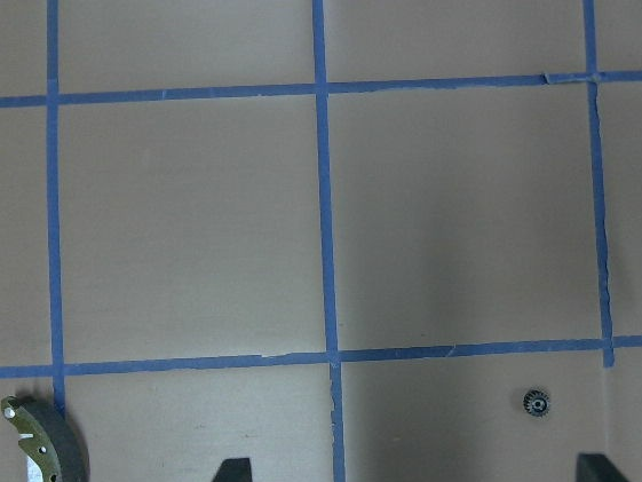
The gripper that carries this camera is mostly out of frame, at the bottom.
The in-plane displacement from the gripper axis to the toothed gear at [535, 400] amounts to 13 cm right and 8 cm down.
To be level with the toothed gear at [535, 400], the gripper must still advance 30 cm.
